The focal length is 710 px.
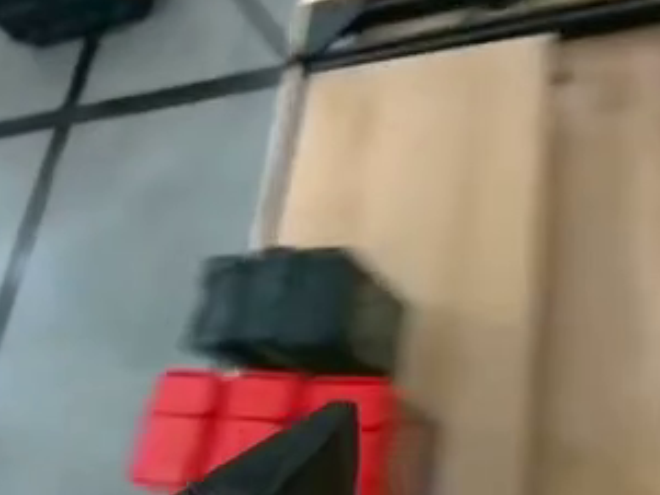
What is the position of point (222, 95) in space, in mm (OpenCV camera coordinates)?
(-275, -406, 2025)

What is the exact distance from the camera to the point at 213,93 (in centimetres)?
204.8

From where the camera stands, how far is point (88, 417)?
5.776 feet

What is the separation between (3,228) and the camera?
223.7 cm

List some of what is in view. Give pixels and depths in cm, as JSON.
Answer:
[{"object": "black box", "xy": [299, 309], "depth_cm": 38.1}, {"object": "shelf", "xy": [408, 233], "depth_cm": 46.9}]

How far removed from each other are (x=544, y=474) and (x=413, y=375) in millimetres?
99

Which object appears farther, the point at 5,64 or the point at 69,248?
the point at 5,64

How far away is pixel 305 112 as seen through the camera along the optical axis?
56.7cm

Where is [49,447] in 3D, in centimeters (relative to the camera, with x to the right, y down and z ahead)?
(-65.5, 48.0, 178.3)

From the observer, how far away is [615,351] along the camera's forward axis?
41.1 cm

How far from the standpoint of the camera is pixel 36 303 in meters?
2.029

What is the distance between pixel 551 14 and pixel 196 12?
1.874m

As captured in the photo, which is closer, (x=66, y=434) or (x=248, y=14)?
(x=66, y=434)

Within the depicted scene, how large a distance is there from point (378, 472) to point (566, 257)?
20.9 centimetres

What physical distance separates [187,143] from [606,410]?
1.733 m

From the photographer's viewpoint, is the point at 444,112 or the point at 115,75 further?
the point at 115,75

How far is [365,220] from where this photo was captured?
1.610 ft

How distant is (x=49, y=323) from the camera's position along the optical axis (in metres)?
1.970
